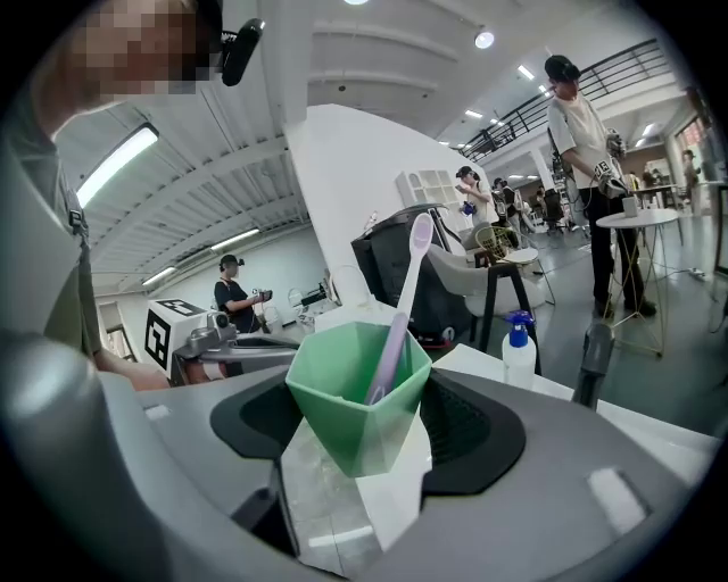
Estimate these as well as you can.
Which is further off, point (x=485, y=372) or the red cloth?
No red cloth in view
Is the gap between the camera and the pale purple toothbrush smaller than 3.9 cm? (yes/no)
No
